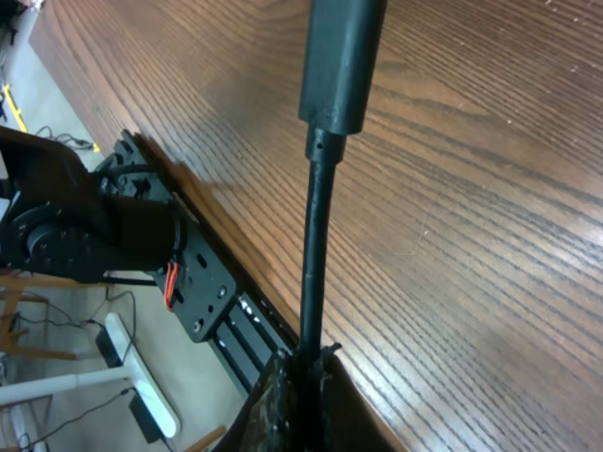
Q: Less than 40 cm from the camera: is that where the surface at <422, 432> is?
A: yes
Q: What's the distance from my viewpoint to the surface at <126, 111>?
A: 49.3 cm
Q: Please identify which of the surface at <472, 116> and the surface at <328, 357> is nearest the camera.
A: the surface at <328, 357>
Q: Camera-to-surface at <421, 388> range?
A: 25.4 cm
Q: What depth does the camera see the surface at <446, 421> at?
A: 24.3 cm
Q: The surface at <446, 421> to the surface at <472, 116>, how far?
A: 18.9 cm
